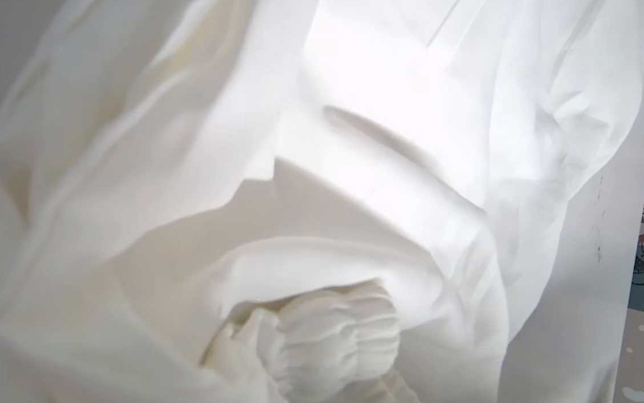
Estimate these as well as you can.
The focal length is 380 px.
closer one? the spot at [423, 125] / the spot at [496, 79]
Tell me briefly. The spot at [423, 125], I think.
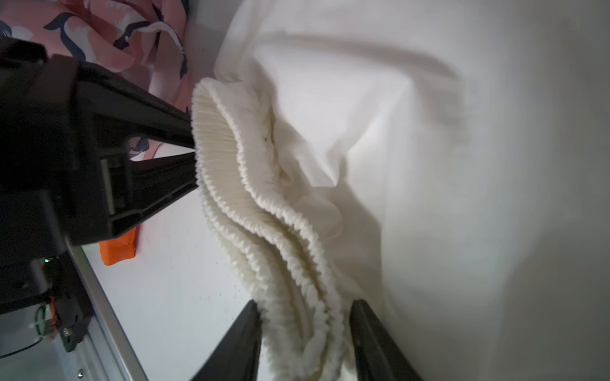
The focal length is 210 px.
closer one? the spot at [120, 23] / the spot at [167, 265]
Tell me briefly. The spot at [120, 23], I think.
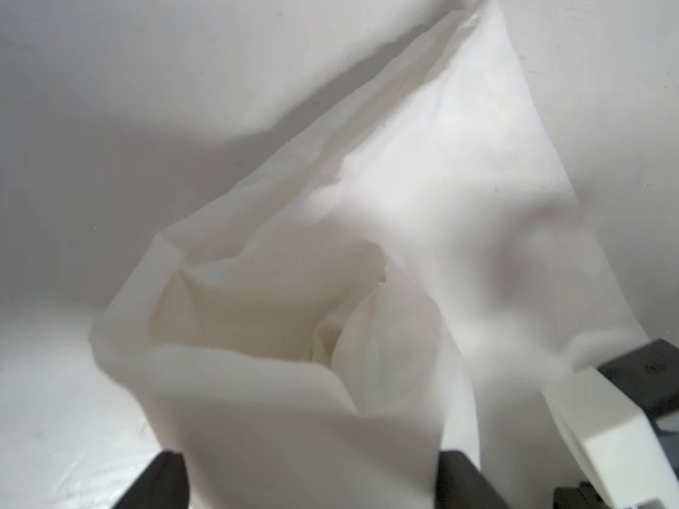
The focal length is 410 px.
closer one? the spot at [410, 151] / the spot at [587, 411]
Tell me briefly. The spot at [587, 411], I think.
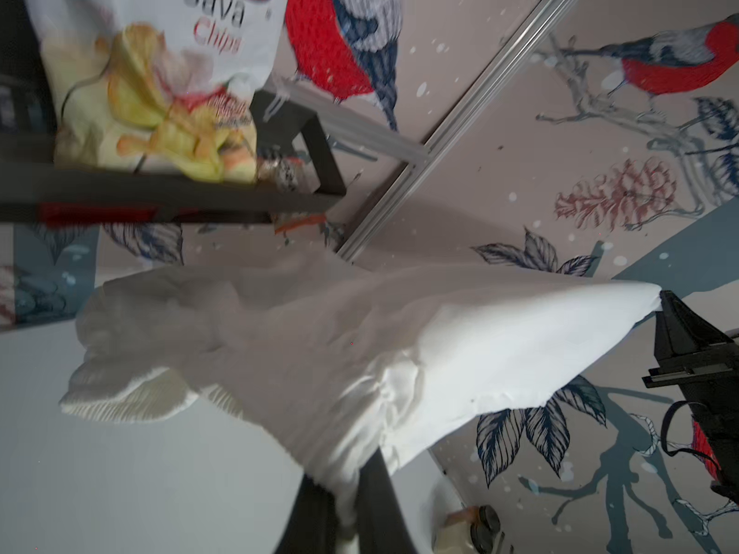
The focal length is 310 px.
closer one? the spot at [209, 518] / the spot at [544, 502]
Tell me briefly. The spot at [209, 518], I think.
